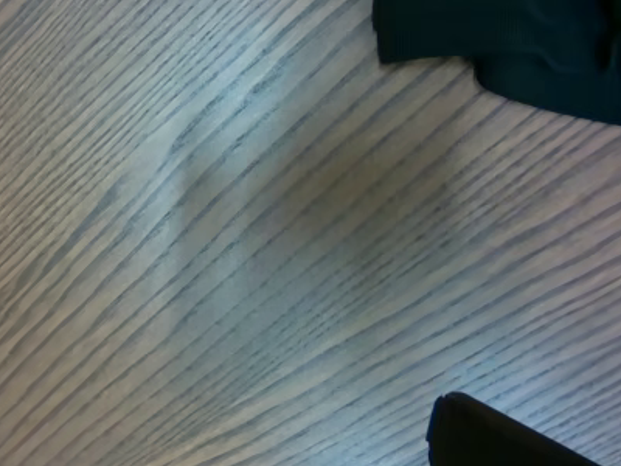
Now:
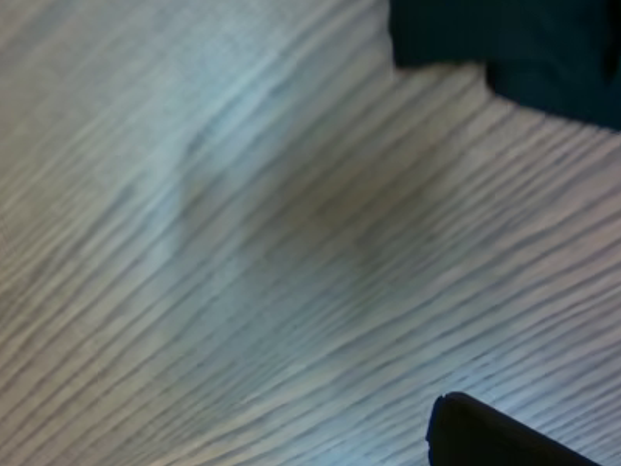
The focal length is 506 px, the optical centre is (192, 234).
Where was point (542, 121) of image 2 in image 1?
[532, 116]
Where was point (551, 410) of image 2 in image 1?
[548, 409]
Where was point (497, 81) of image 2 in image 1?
[485, 75]
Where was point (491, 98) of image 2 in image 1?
[479, 93]
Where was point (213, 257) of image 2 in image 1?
[199, 259]
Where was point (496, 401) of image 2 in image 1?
[490, 400]
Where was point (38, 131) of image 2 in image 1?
[18, 135]
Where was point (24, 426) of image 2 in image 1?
[16, 430]
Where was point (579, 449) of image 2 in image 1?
[576, 448]
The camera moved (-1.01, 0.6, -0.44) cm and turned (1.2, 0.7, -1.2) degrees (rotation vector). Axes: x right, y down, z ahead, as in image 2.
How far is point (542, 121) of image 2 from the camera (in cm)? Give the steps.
Same point in image 1: (532, 116)
Lens distortion: small
Without the rotation = (532, 116) rotated by (-1.2, -0.7, 1.2) degrees = (524, 135)
Disparity in x = 524 - 542 = -18 px
Pixels from centre = 524 - 192 = 332 px
Depth = (focal length · move right - pixels from centre · move ahead) / disparity = (506 · (-1.01) - 332 · (-0.44)) / (-18) = (-511.06 - (-146.08)) / (-18) = -364.98 / (-18) = 20.3 cm
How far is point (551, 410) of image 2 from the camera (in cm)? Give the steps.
Same point in image 1: (548, 409)
Lens distortion: small
Without the rotation = (548, 409) rotated by (-1.2, -0.7, 1.2) degrees = (538, 427)
Disparity in y = 427 - 410 = 17 px
Pixels from centre = 427 - 234 = 193 px
Depth = (focal length · move down - pixels from centre · move ahead) / disparity = (506 · 0.6 - 193 · (-0.44)) / 17 = (303.6 - (-84.92)) / 17 = 388.52 / 17 = 22.9 cm
